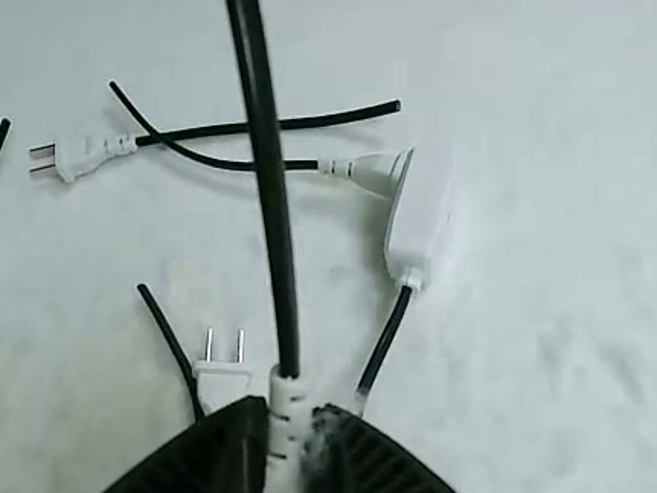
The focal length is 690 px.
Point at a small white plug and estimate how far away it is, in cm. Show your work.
Location: (76, 156)
Edge pixels: (82, 138), (85, 174)
Size in the image = √((85 − 82)² + (174 − 138)²) = 36 px
Physical size ≈ 1.8 cm
Depth = focal length × physical size ÷ size in the image = 690 × 1.8 ÷ 36 = 34.5 cm
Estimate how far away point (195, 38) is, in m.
0.363
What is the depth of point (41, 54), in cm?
37.7
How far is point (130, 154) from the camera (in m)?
0.338
